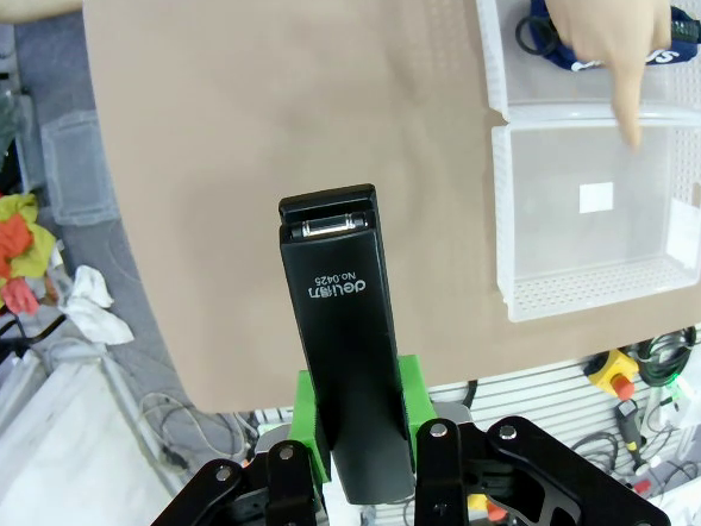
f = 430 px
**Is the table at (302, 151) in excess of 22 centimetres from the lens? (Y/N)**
Y

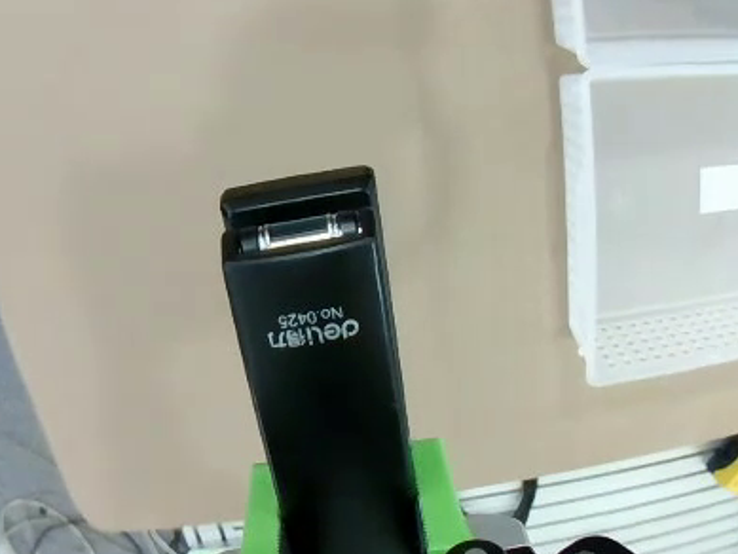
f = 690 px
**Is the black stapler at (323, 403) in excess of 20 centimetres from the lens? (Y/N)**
N

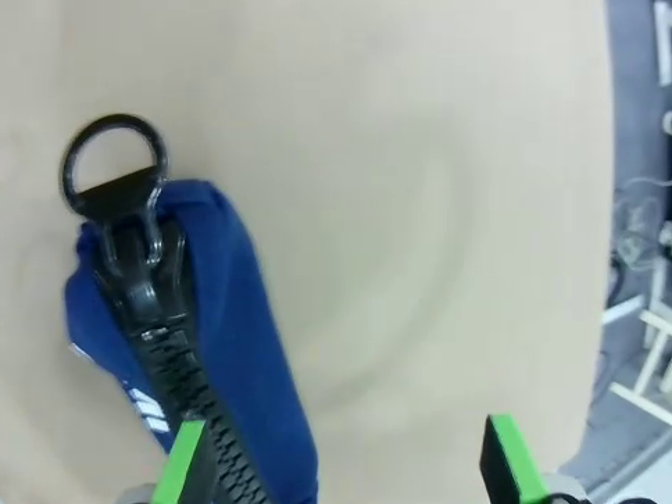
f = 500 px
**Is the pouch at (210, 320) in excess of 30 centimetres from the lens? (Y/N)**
N

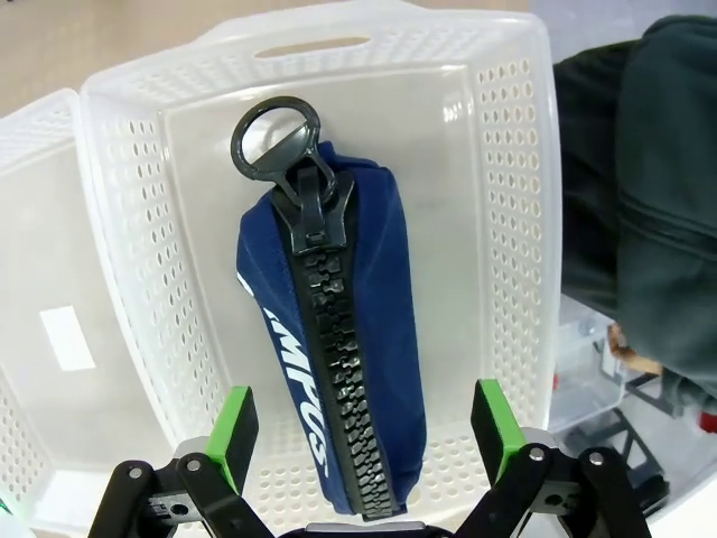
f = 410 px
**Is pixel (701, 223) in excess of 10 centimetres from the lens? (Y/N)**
Y

